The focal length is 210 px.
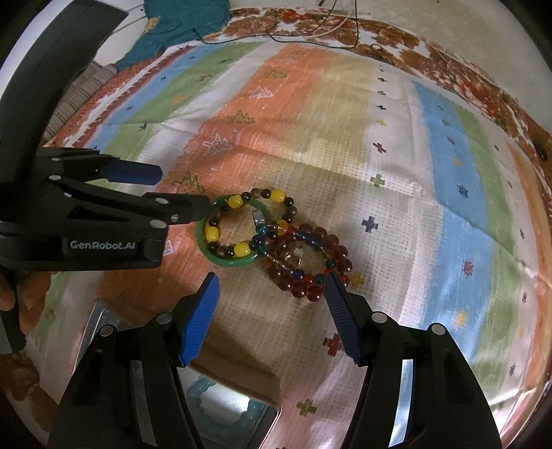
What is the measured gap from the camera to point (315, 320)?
16.0cm

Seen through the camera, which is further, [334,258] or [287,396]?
[334,258]

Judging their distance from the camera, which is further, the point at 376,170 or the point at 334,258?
the point at 376,170

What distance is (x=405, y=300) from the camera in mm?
158

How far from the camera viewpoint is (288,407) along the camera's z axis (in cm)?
12.2

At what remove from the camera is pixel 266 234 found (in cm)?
17.7

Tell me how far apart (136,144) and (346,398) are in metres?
0.39

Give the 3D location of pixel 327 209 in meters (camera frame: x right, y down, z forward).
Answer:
(0.050, -0.016, 0.200)

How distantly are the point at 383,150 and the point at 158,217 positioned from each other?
252 millimetres

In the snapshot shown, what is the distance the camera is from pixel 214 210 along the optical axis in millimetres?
203

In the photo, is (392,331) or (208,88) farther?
(208,88)

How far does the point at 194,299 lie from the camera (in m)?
0.09

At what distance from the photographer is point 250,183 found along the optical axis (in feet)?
0.71

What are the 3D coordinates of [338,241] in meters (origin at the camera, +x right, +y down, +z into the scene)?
(0.057, 0.014, 0.187)

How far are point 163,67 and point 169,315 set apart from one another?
61.0 cm

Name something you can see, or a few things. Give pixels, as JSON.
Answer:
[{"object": "multicolour bead strand", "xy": [300, 274]}, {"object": "shiny metal box", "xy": [241, 414]}, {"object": "green bangle", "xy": [204, 243]}, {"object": "red bead bracelet", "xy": [340, 257]}, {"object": "yellow-and-brown bead bracelet", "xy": [241, 247]}, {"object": "light blue bead bracelet", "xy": [204, 390]}]

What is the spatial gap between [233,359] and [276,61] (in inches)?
19.07

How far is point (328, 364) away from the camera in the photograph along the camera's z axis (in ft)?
0.46
